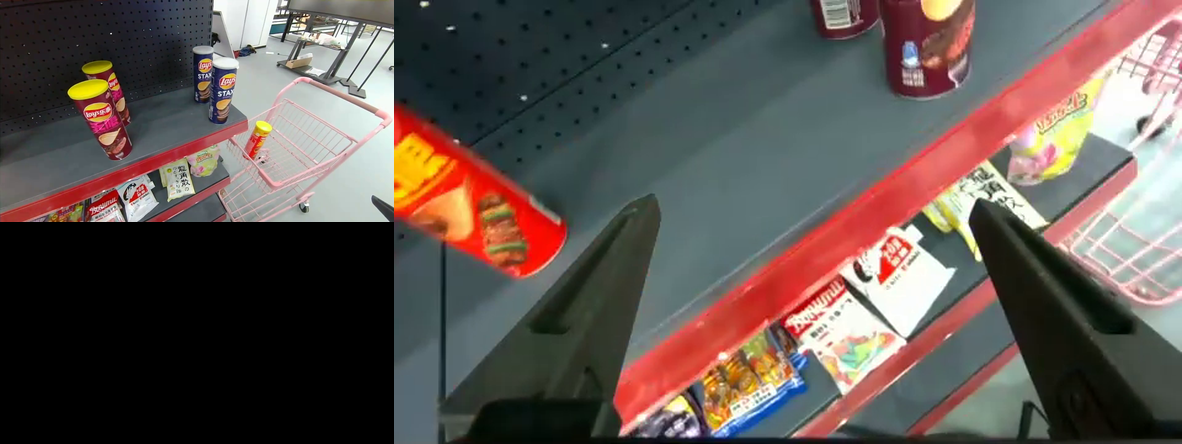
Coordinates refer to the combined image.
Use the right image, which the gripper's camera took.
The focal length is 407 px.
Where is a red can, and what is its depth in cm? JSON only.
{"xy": [475, 198], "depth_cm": 28.9}
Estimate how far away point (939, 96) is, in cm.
31.0
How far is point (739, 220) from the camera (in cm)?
30.8
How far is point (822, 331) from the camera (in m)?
0.633
